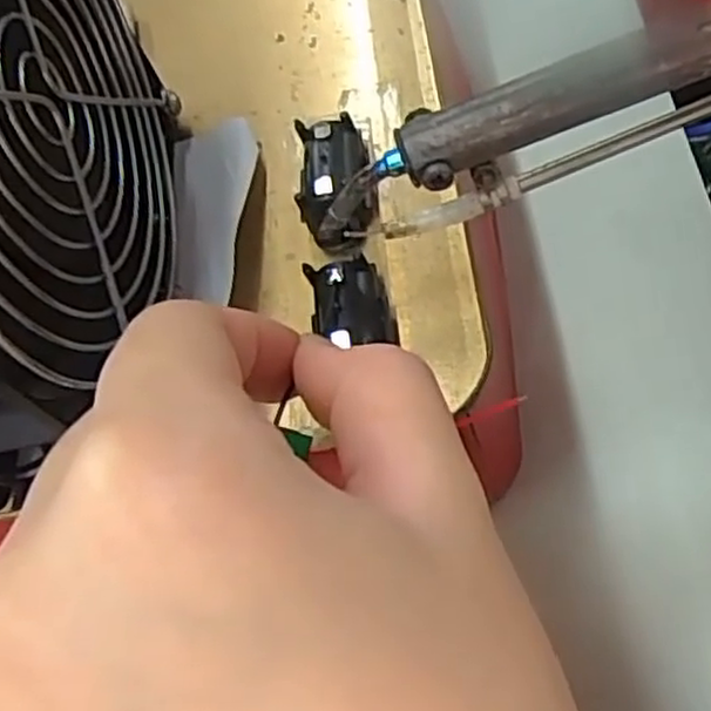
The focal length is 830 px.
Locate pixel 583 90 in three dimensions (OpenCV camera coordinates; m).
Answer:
(0.044, -0.052, 0.155)

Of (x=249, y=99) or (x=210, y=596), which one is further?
(x=249, y=99)

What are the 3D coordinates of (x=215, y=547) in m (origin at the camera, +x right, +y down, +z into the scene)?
(-0.015, 0.021, 0.096)

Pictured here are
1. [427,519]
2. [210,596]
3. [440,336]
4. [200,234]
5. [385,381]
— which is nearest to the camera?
[210,596]

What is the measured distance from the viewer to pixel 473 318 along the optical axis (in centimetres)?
18.9

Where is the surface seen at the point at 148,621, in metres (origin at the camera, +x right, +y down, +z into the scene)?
(-0.022, 0.029, 0.095)

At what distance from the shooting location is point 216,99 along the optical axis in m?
0.24

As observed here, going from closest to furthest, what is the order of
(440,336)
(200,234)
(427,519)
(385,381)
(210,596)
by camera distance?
(210,596) → (427,519) → (385,381) → (440,336) → (200,234)

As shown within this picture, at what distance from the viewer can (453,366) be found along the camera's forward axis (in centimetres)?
18.4

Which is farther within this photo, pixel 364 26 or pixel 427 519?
pixel 364 26

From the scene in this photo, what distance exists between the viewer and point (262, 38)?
25.2cm

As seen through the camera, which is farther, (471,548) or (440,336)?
(440,336)

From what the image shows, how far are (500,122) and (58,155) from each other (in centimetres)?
8.8

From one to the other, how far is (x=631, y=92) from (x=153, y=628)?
0.411 ft

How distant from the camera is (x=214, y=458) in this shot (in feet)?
0.33

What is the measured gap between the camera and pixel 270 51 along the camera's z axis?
24.8 cm

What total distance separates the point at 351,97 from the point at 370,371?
0.11m

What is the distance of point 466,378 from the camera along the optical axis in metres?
0.18

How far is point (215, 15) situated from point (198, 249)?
0.09 m

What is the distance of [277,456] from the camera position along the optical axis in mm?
105

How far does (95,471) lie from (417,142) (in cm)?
9.3

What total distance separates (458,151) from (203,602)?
0.10 m

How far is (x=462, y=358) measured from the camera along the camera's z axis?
18.4 centimetres
